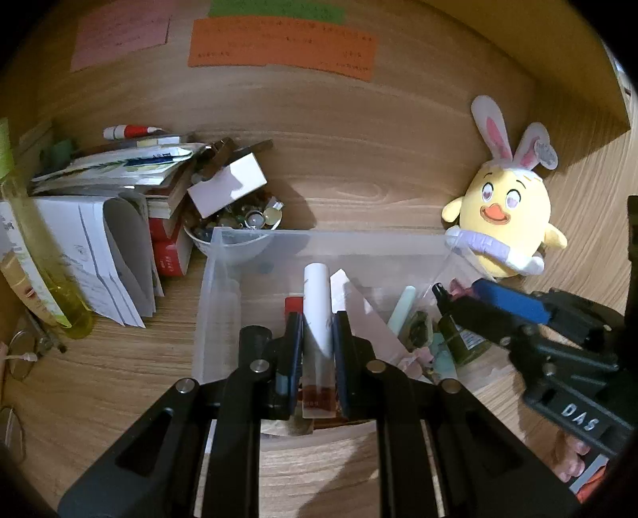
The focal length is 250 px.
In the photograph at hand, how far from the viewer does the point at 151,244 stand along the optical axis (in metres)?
0.187

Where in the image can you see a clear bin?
(207, 303)

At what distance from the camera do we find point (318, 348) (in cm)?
10.9

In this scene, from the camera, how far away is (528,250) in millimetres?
247

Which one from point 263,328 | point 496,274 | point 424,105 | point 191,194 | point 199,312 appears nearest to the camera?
point 199,312

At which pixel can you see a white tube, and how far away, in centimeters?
(317, 303), 12.4 centimeters

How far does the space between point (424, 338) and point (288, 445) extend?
146mm

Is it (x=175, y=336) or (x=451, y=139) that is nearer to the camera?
(x=175, y=336)

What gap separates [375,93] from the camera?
244mm

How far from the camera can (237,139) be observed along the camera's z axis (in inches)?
9.85

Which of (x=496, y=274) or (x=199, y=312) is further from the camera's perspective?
(x=496, y=274)

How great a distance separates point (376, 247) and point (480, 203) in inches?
8.07

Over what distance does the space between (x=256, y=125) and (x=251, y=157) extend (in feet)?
0.228

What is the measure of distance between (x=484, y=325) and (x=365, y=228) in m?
0.285

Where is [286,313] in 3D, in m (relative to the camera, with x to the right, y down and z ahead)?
(-0.030, 0.052, 0.222)

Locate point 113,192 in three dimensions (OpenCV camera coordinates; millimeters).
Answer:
(-142, -45, 120)

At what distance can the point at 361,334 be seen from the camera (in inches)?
7.66

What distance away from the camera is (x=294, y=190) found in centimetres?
31.0

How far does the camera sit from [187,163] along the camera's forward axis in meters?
0.199
